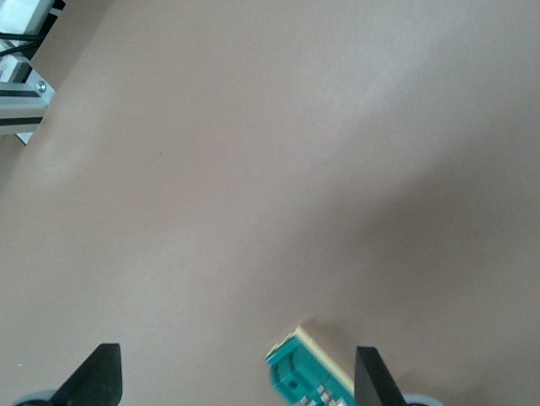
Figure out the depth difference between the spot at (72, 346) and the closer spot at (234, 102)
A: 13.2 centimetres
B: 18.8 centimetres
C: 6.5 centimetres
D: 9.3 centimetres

A

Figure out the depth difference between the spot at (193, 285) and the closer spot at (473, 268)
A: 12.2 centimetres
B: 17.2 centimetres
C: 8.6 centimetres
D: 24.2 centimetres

C

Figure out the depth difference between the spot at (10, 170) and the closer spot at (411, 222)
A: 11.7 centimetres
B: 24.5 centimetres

A

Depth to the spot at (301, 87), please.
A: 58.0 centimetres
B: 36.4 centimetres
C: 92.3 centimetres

B

